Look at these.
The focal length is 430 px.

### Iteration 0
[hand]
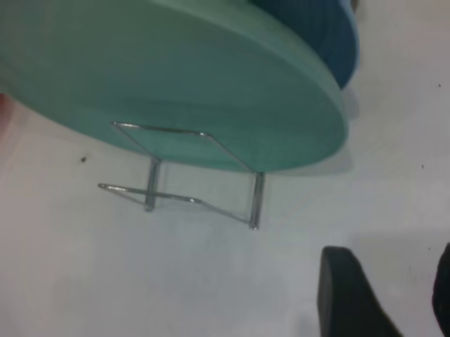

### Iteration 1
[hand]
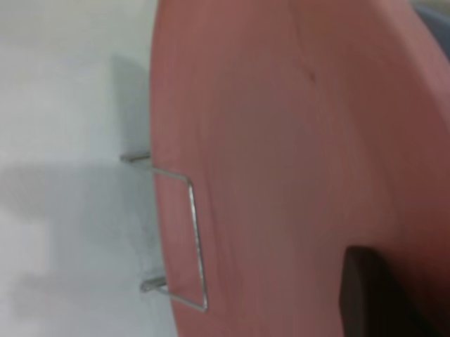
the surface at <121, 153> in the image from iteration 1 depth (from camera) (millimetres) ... 281
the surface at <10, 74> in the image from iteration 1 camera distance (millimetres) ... 255
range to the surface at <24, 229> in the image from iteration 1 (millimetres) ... 255
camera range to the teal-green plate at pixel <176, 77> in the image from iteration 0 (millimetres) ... 197
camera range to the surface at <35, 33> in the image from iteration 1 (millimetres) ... 262
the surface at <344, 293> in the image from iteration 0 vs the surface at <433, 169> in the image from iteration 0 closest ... surface at <344, 293> in the image from iteration 0
